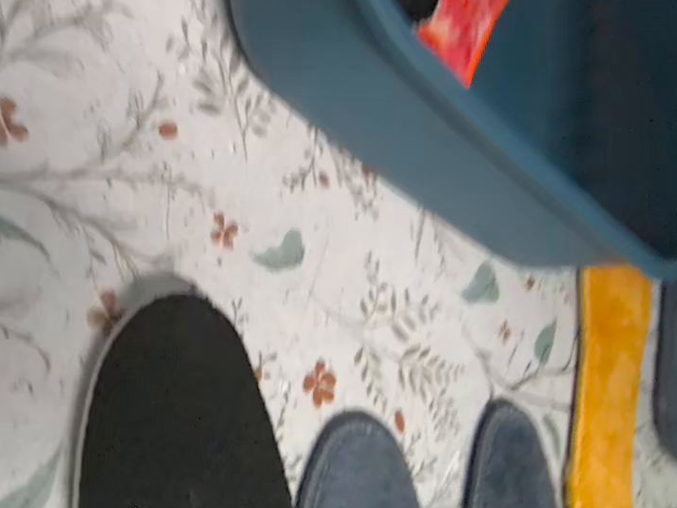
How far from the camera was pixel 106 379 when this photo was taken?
176mm

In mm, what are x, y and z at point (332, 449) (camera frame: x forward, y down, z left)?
(244, 68, 4)

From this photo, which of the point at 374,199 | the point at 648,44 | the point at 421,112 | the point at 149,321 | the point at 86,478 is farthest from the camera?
the point at 648,44

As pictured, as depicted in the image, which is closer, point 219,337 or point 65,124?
point 65,124

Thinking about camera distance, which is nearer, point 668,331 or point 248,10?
point 248,10

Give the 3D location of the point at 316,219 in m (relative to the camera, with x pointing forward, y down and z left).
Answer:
(0.258, -0.013, 0.011)

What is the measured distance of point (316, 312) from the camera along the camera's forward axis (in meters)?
0.251

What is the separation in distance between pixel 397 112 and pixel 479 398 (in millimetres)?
153

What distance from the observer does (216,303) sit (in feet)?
0.712

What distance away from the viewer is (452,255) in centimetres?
32.2

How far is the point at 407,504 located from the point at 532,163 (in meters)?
0.129

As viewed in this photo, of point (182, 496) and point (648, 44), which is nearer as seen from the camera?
point (182, 496)

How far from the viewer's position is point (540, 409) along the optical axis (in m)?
0.361

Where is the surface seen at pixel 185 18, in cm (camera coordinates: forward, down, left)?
(22.4, -7.9, 5.5)

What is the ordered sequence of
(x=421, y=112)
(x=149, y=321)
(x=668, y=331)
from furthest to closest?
(x=668, y=331), (x=421, y=112), (x=149, y=321)

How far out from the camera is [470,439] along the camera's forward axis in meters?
0.312

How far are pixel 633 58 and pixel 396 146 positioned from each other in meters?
0.197

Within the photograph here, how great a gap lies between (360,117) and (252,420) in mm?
105

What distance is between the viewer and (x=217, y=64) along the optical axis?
23.2cm

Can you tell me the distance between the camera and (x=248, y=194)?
0.235 metres

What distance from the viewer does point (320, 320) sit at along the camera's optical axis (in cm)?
25.3

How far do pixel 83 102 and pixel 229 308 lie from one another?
0.268 ft

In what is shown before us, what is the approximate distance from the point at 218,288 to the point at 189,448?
52 mm
